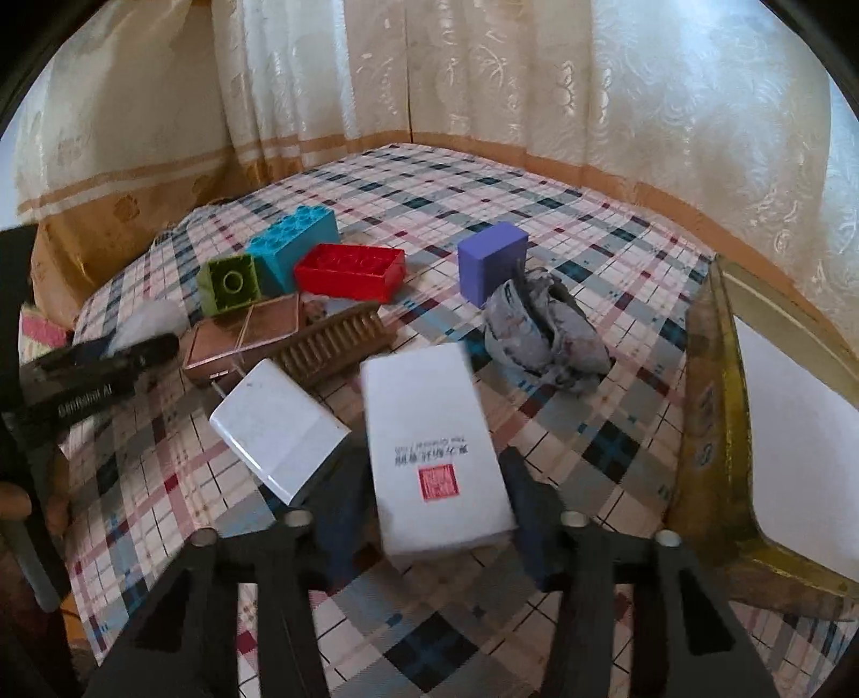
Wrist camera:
Q: Depth check: is the white box at (436, 473) closer to or farther from the camera than the red block at (359, 272) is? Select closer or farther.
A) closer
B) farther
A: A
Q: If the robot picked up the blue block at (278, 248) and carried it over to the white box at (436, 473), would it move up or down in the image?
A) down
B) up
A: A
Q: Direction check: does moving the green block at (228, 284) to the red block at (359, 272) mean going left or right in the image?
A) right
B) left
A: A
Q: Fingers open to 4 in. Is the white box at (436, 473) too wide for them?
A) No
B) Yes
A: A
